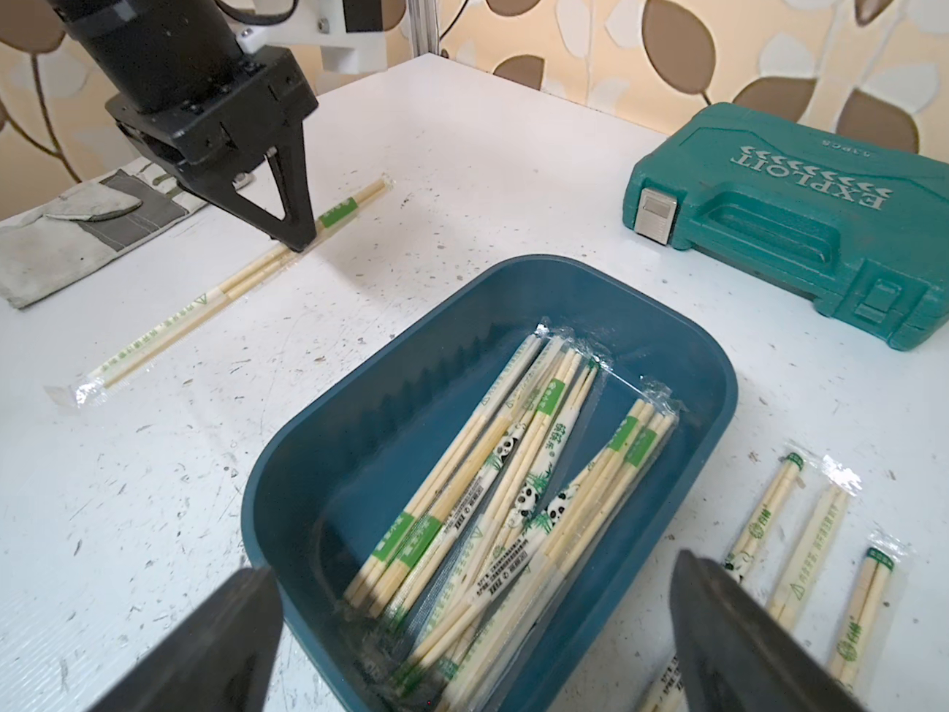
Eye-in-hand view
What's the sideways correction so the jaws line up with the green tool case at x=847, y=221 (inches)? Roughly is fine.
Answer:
Close to 11 in to the right.
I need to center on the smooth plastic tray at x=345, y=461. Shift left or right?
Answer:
Left.
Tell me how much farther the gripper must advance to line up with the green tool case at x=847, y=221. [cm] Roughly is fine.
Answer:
31 cm forward.
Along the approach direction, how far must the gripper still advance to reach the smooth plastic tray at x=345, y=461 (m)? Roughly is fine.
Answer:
0.16 m along the approach axis.
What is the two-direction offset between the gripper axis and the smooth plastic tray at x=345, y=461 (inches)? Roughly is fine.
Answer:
Shift 3 in to the left and 4 in down.
